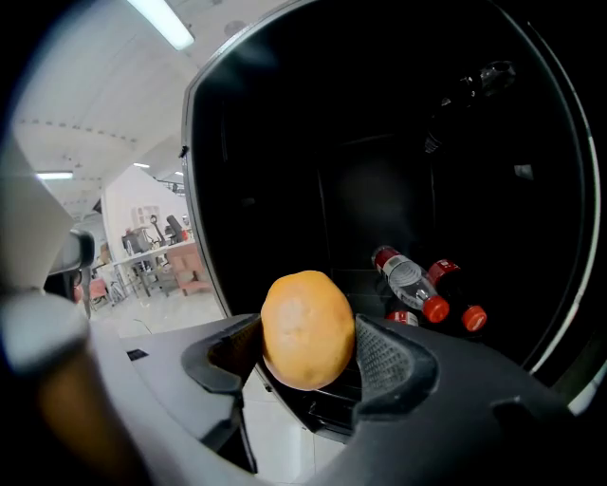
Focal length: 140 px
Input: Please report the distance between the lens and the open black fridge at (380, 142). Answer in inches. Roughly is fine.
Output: 11in.
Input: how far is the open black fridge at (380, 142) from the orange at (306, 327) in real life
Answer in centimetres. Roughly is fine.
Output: 40cm.
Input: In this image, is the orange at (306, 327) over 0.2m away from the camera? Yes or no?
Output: No.
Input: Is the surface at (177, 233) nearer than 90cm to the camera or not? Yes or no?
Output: No.
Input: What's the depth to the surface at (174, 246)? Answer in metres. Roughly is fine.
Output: 1.61m.
